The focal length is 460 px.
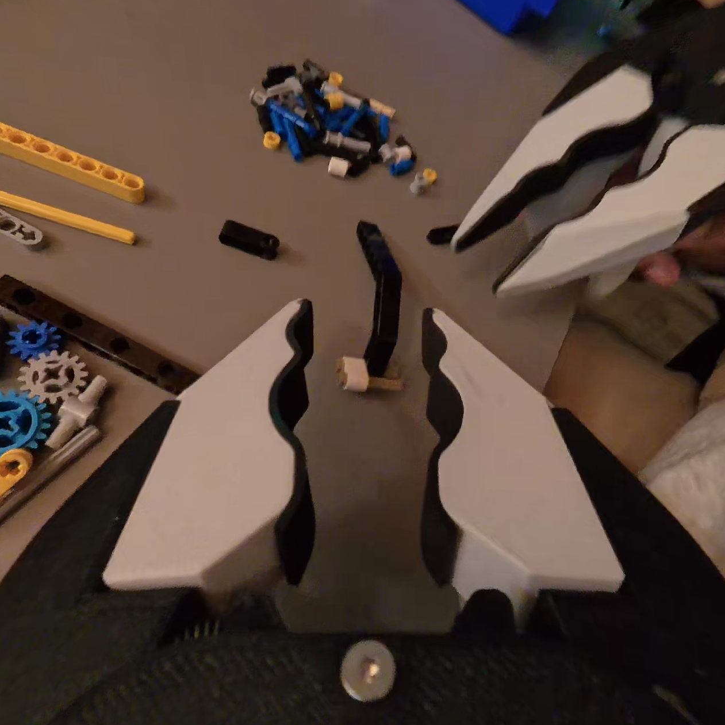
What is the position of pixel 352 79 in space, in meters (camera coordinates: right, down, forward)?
(-0.005, -0.165, 0.266)

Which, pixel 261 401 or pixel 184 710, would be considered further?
pixel 261 401

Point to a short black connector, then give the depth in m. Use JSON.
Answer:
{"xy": [249, 238], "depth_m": 0.186}

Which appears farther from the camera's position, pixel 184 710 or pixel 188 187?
pixel 188 187

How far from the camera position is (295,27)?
269 mm

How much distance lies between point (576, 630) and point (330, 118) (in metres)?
0.246

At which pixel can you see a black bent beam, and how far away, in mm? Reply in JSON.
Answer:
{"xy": [383, 298], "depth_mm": 185}

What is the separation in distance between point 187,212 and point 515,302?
159mm

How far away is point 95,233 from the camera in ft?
0.565

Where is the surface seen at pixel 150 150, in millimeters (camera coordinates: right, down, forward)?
(-90, -91, 199)

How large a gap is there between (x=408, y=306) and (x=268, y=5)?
8.19 inches

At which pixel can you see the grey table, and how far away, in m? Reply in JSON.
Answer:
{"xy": [195, 30], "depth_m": 0.239}

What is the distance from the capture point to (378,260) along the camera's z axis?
19.7 cm

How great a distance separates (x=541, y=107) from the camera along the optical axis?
0.325 metres

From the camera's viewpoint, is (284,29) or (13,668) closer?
(13,668)

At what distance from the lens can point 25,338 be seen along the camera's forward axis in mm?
145

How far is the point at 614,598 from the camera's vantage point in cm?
6.1

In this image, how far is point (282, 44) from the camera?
0.847 feet

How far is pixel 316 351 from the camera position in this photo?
0.184 meters

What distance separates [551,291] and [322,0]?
23.4 cm
